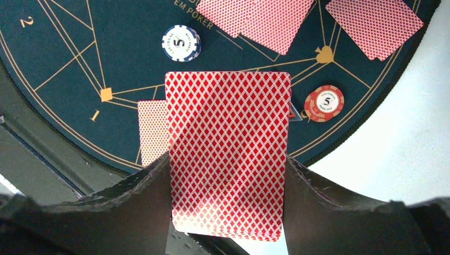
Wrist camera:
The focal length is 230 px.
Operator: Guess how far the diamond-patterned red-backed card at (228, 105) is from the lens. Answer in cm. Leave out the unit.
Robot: 11.4
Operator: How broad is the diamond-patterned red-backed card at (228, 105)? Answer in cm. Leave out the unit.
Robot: 6.1
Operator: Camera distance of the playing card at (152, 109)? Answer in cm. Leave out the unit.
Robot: 30.2
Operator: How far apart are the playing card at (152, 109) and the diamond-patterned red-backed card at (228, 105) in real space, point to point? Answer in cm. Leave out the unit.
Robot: 21.3
